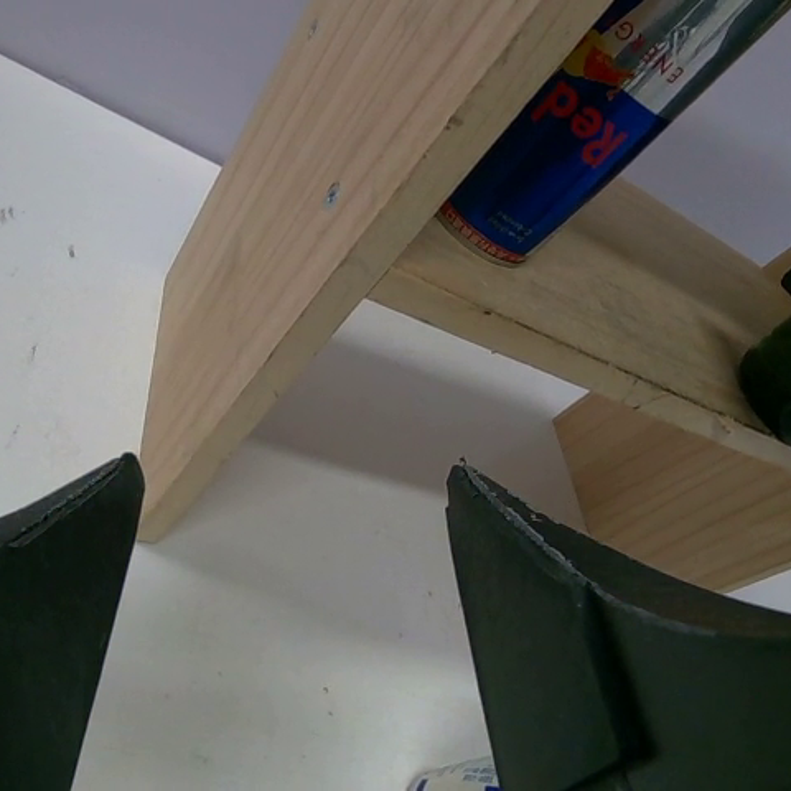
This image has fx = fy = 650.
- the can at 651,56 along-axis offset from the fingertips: 11.0 centimeters
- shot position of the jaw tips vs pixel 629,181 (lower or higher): lower
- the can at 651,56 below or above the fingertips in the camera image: above
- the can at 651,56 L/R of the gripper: right
